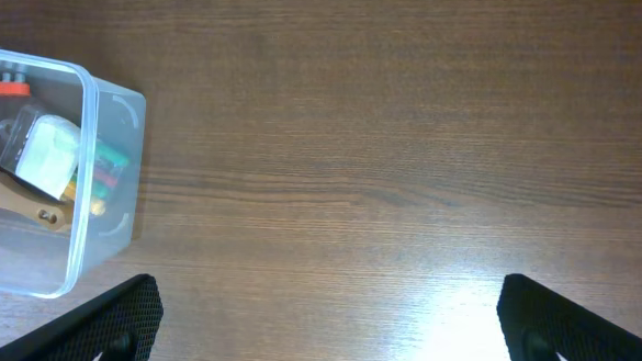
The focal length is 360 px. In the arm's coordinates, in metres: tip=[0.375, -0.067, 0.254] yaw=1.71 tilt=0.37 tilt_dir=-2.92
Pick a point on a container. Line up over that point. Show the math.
Container: pixel (34, 257)
Going straight down, the gripper lands at: (334, 182)
Offset right in the picture ≈ -0.324 m
Offset up in the picture ≈ -0.085 m
Picture right, in the arm's axes = (cos(yaw), sin(yaw)) = (cos(1.71), sin(1.71)) = (-0.139, 0.990)
Picture up, in the arm's axes = (-sin(yaw), cos(yaw)) = (-0.990, -0.139)
Move = offset right × picture right + offset up × picture up = -0.324 × (-0.139, 0.990) + (-0.085) × (-0.990, -0.139) = (0.129, -0.309) m
Target = tip + move = (0.375, -0.067) + (0.129, -0.309) = (0.504, -0.376) m
Length of the move = √(0.129² + (-0.309)²) = 0.335 m
Lined up before the move (within 0.02 m)? 0.335 ≥ 0.02, so no
